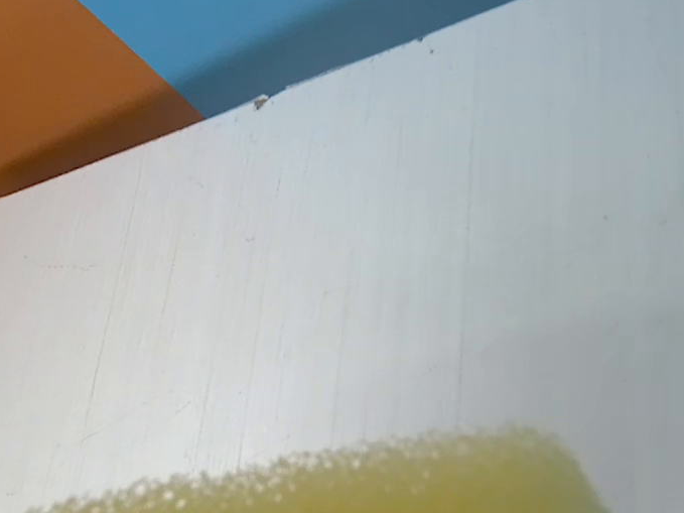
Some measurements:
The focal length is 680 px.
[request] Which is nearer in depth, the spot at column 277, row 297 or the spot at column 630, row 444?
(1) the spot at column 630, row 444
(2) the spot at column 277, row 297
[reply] 1
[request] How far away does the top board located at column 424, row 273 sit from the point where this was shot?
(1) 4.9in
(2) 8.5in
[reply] 2
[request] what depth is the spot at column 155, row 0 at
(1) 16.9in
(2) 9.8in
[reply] 1
